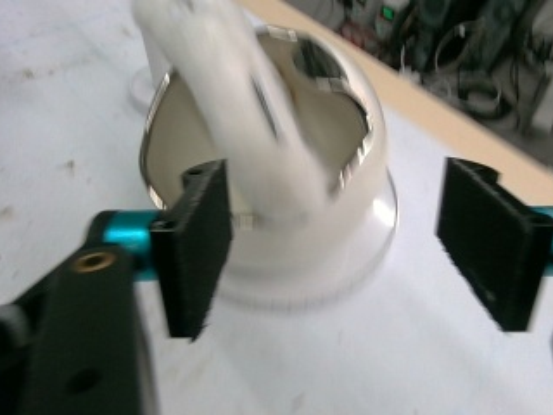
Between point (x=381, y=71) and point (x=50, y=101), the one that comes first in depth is point (x=50, y=101).
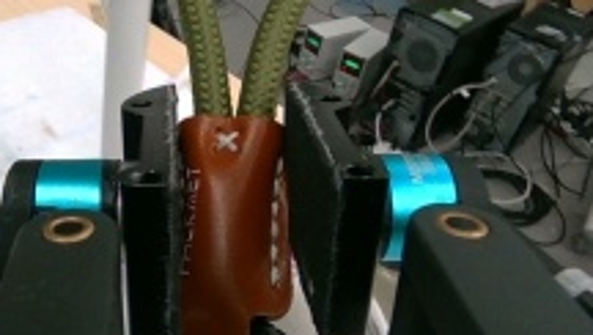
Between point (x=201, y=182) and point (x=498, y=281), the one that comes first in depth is point (x=498, y=281).
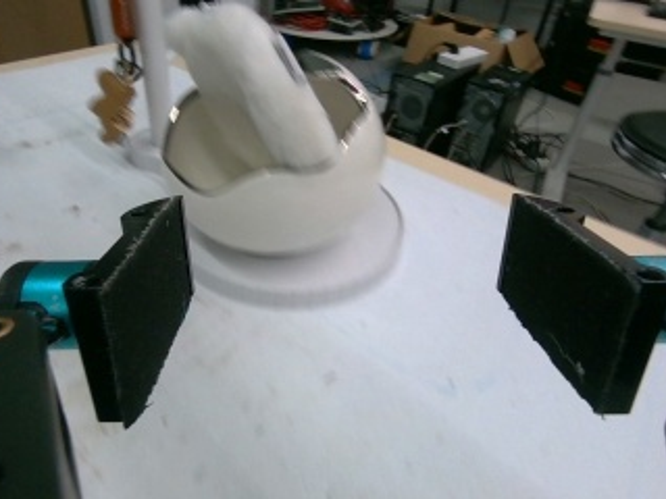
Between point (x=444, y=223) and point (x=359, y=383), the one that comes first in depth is point (x=359, y=383).
